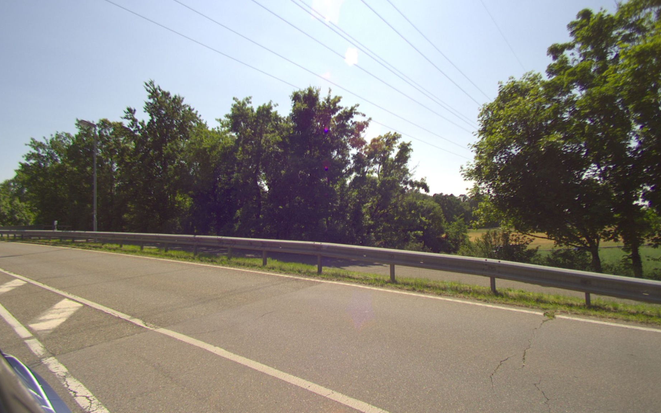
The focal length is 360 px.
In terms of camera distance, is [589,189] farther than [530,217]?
No

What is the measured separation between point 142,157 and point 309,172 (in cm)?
1543

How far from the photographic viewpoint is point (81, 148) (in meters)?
30.7

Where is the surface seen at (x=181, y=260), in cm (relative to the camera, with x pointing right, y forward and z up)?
(-510, 1218, -181)

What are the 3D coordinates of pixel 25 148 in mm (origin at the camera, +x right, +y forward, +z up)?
(-28470, 32847, 5277)

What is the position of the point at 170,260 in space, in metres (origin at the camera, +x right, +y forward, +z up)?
(-5.54, 12.28, -1.81)

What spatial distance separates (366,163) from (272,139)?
7788 mm

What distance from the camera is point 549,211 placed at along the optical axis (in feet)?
39.5

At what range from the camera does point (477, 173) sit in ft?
40.7

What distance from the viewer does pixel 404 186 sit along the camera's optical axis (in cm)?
1696

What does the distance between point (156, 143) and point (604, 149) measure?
2541 centimetres

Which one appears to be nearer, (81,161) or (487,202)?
(487,202)

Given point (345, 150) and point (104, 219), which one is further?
point (104, 219)

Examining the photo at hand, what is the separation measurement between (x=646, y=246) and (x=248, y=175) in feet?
51.2

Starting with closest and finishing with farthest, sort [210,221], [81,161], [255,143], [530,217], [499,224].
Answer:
[530,217]
[499,224]
[255,143]
[210,221]
[81,161]

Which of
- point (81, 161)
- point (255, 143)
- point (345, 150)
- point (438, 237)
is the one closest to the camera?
point (345, 150)

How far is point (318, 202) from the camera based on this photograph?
50.6 ft

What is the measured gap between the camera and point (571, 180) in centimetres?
1103

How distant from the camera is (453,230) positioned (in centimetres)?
5481

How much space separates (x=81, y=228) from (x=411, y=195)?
28.6 m

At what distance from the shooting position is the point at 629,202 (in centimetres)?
1089

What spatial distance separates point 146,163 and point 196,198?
6940 millimetres

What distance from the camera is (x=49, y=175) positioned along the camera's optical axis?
3516 cm
